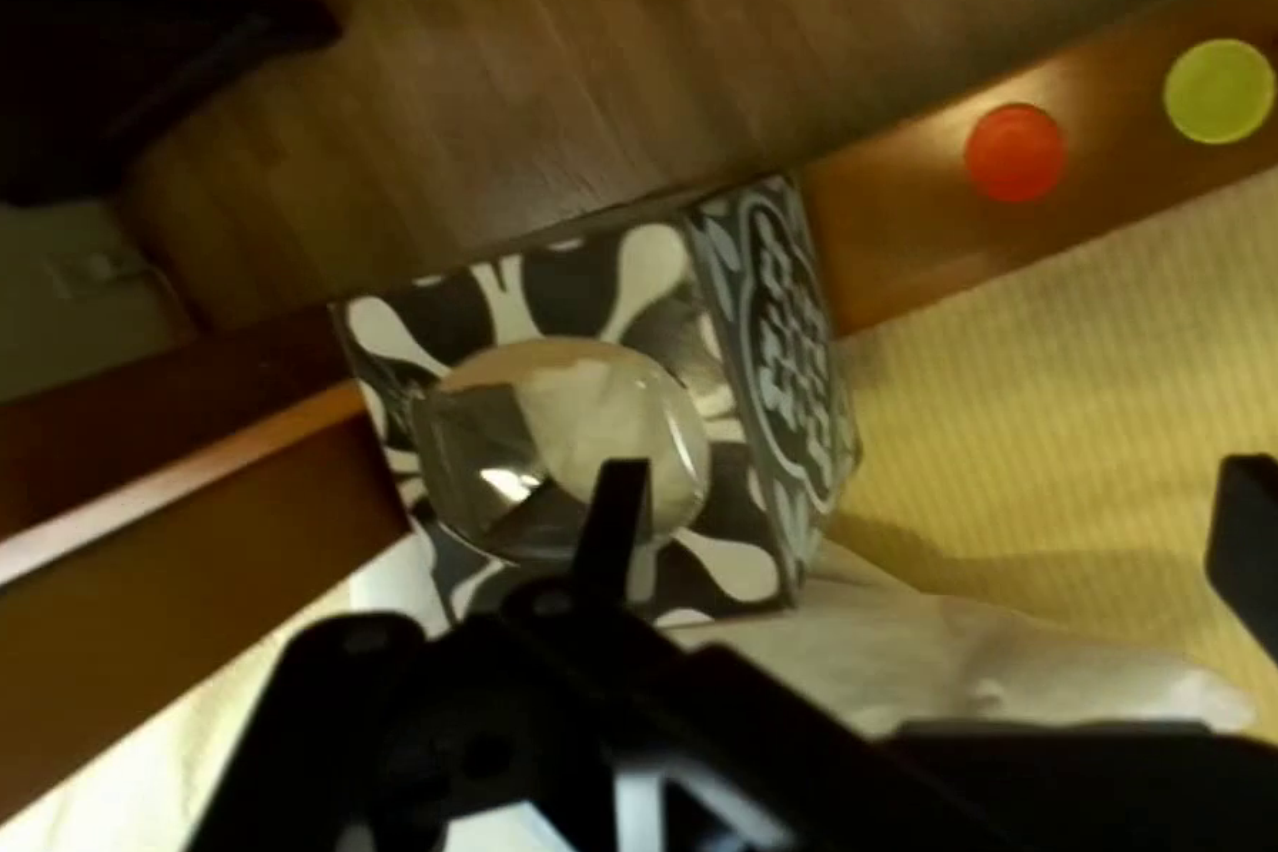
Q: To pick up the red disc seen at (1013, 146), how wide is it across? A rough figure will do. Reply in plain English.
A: roughly 3 cm
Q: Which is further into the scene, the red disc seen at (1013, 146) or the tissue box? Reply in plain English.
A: The red disc, it's more distant.
